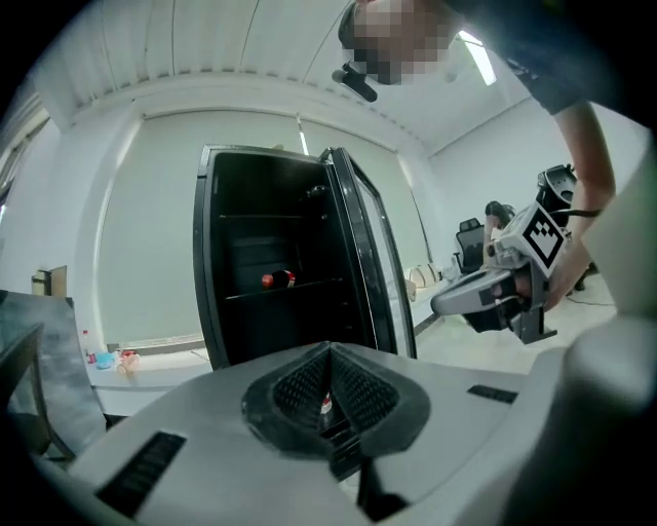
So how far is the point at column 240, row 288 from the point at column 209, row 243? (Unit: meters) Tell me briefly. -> 0.31 metres
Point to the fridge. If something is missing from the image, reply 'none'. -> column 267, row 258
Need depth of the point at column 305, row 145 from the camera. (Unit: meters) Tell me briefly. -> Somewhere near 1.38 metres.
